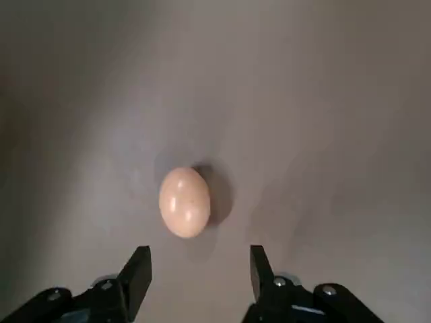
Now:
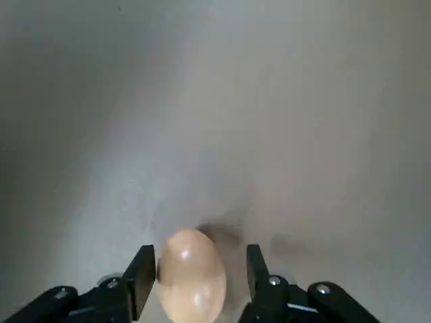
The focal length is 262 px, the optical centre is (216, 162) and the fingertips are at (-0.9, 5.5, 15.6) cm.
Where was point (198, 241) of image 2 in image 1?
[190, 176]
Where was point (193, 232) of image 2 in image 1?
[187, 170]
